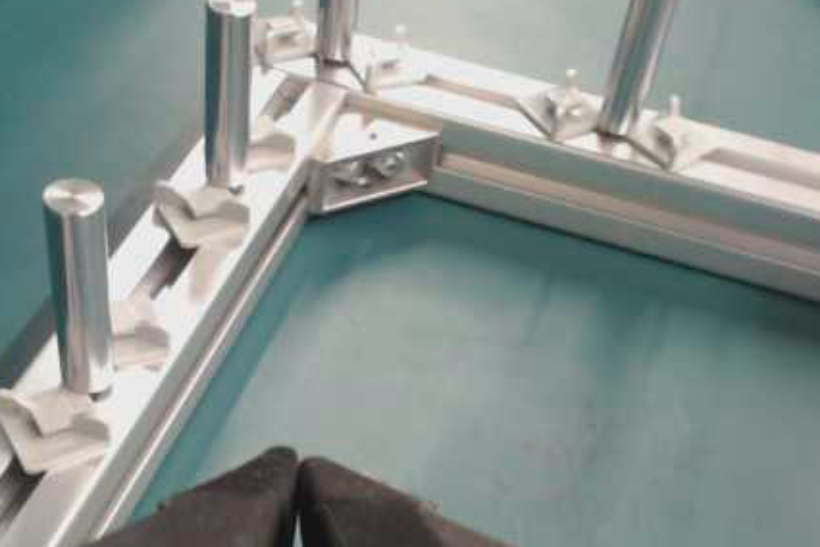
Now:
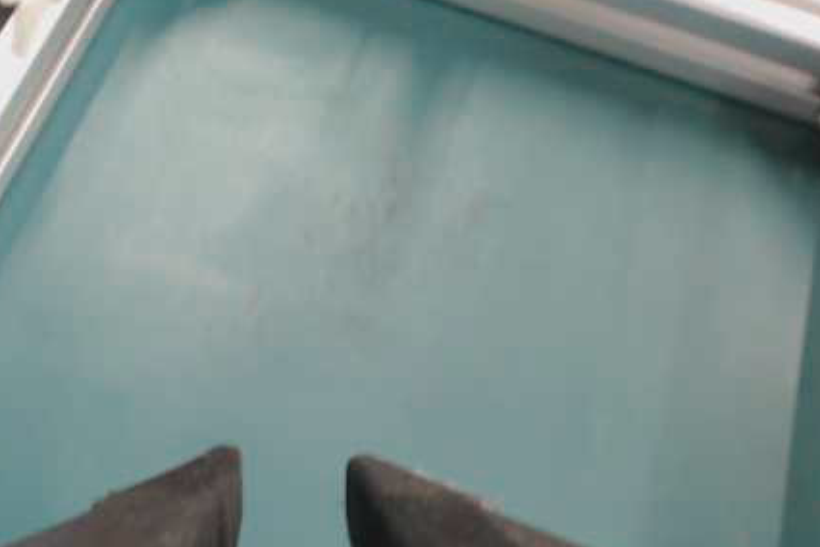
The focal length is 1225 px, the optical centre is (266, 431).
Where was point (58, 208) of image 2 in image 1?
[233, 455]
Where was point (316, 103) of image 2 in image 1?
[501, 348]
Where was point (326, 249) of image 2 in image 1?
[523, 498]
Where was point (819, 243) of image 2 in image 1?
out of view
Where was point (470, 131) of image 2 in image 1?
[669, 376]
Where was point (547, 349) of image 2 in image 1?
out of view
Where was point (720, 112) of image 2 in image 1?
out of view
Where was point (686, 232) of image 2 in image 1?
out of view
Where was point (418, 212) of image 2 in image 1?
[621, 460]
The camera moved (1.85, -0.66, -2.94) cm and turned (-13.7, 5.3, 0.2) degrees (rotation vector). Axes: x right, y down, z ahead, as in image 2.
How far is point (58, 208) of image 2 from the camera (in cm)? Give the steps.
Match in image 1: (233, 455)
Lens distortion: small
Corrected for the turn = (233, 455) rotated by (13.7, -5.3, -0.2) degrees = (116, 157)
Disparity in x = 116 - 58 = 58 px
Pixels from centre = 116 - 266 = -150 px
Depth = (focal length * move right - pixels from centre * move ahead) / disparity = (1225 * 1.85 - (-150) * (-2.94)) / 58 = (2266.25 - 441) / 58 = 1825.25 / 58 = 31.5 cm
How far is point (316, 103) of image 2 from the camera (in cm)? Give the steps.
Match in image 1: (501, 348)
Lens distortion: small
Corrected for the turn = (501, 348) rotated by (13.7, -5.3, -0.2) degrees = (392, 45)
Disparity in x = 392 - 316 = 76 px
Pixels from centre = 392 - 266 = 126 px
Depth = (focal length * move right - pixels from centre * move ahead) / disparity = (1225 * 1.85 - 126 * (-2.94)) / 76 = (2266.25 - (-370.44)) / 76 = 2636.69 / 76 = 34.7 cm
